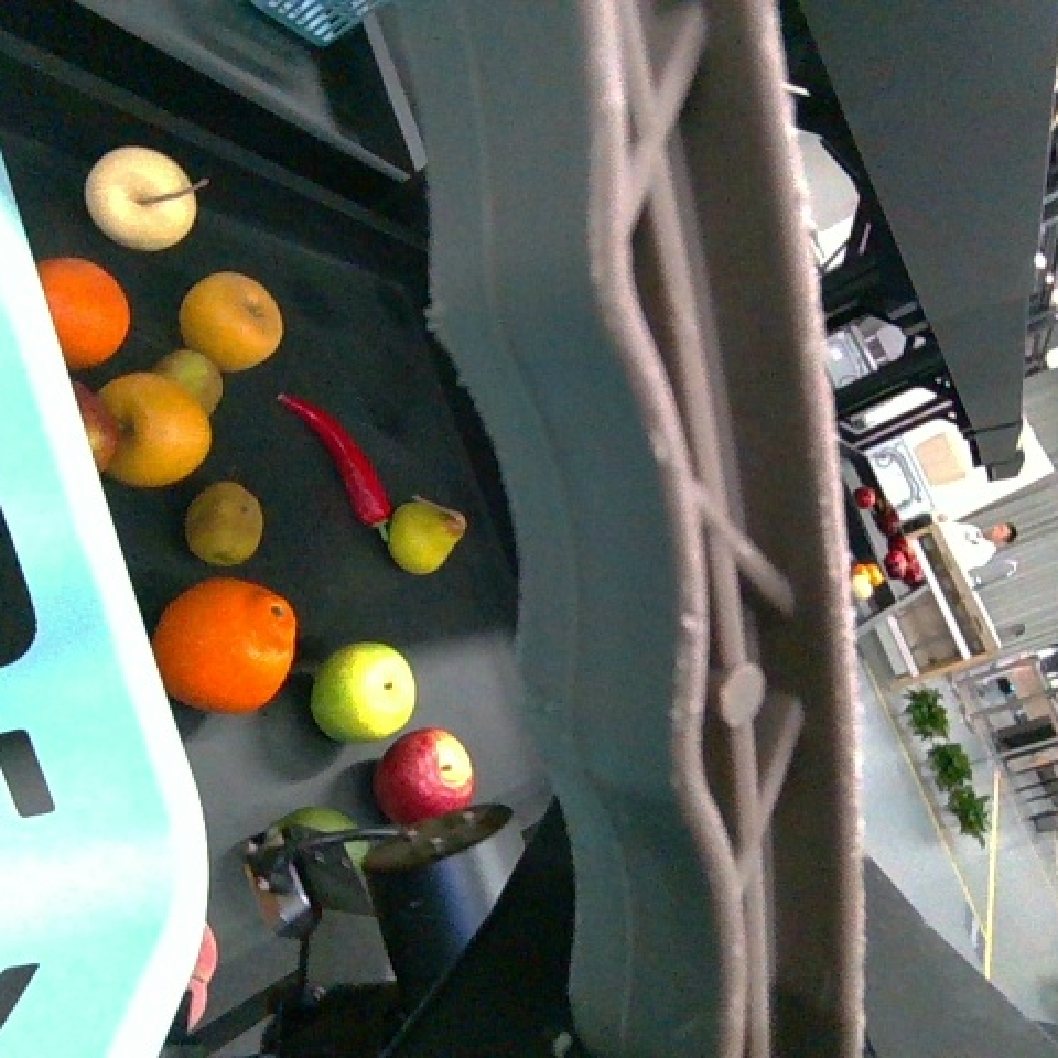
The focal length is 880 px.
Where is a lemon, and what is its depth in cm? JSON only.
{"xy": [221, 519], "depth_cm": 65.1}
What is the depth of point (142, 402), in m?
0.592
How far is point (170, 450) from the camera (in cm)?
60.3
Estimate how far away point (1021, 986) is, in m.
0.064
